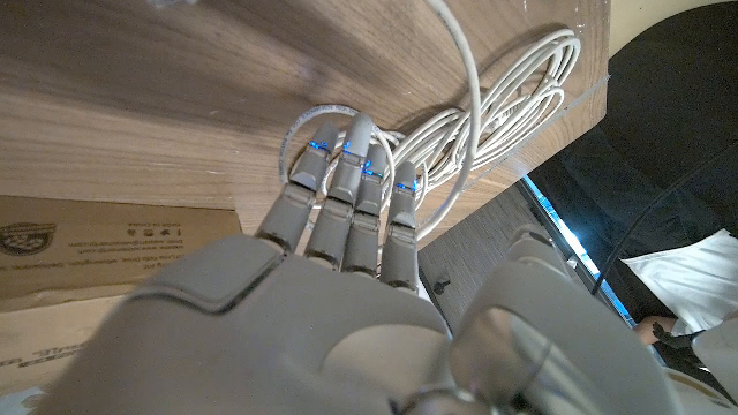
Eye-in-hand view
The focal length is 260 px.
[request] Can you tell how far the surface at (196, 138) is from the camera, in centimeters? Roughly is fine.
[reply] Roughly 17 centimeters from the viewpoint.
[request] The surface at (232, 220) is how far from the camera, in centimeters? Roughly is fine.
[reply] 23 centimeters.
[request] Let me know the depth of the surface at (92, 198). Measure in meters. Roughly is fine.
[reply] 0.17 meters.
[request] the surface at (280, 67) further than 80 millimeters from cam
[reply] yep
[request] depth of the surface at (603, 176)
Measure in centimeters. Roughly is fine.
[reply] Close to 140 centimeters.
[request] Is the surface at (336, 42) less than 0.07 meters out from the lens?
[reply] nope
